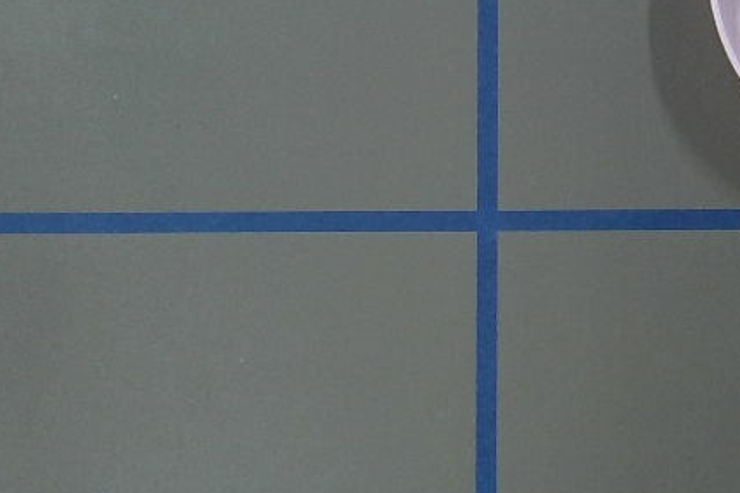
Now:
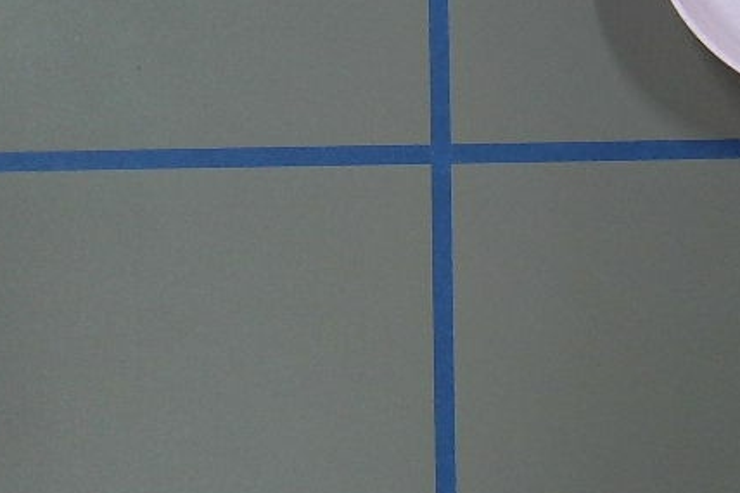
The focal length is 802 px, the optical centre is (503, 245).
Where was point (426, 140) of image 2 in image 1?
[472, 206]
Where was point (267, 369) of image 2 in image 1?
[306, 440]
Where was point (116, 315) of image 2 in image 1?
[154, 381]
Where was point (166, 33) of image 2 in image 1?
[207, 91]
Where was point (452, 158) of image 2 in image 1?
[498, 225]
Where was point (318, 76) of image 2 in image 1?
[363, 138]
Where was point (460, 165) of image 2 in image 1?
[507, 232]
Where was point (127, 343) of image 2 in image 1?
[164, 410]
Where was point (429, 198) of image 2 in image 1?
[475, 266]
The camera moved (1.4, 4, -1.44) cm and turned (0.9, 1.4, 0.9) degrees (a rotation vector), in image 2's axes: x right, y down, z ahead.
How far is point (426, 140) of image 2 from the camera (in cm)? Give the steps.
Same point in image 1: (472, 206)
Lens distortion: small
Without the rotation = (472, 206) rotated by (-0.9, -1.4, -0.9) degrees = (452, 219)
Parallax in y = 219 - 140 = 79 px
Pixels from centre = 219 - 245 = -26 px
Depth = (focal length * move down - pixels from centre * move ahead) / parallax = (802 * 4 - (-26) * (-1.44)) / 79 = (3208 - 37.44) / 79 = 3170.56 / 79 = 40.1 cm
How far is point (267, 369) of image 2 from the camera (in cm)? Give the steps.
Same point in image 1: (306, 440)
Lens distortion: small
Without the rotation = (306, 440) rotated by (-0.9, -1.4, -0.9) degrees = (287, 458)
Parallax in y = 458 - 369 = 89 px
Pixels from centre = 458 - 245 = 213 px
Depth = (focal length * move down - pixels from centre * move ahead) / parallax = (802 * 4 - 213 * (-1.44)) / 89 = (3208 - (-306.72)) / 89 = 3514.72 / 89 = 39.5 cm
